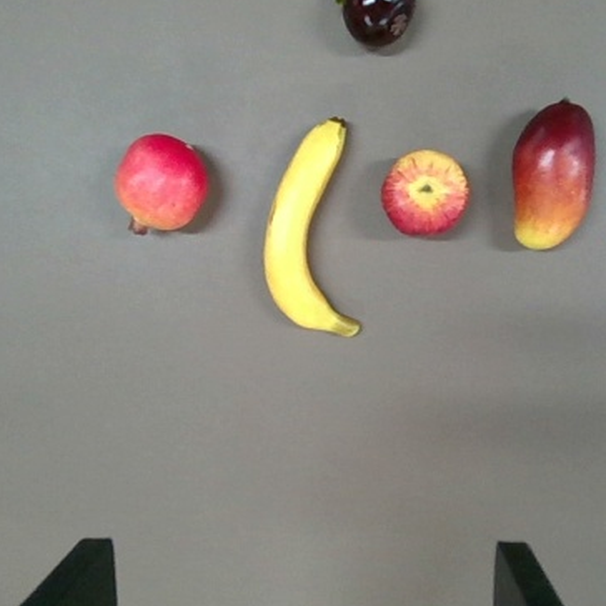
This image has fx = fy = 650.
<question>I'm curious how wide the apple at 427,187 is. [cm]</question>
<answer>7.0 cm</answer>
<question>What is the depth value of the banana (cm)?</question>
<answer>57.1 cm</answer>
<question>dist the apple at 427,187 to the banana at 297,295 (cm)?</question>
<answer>14.6 cm</answer>
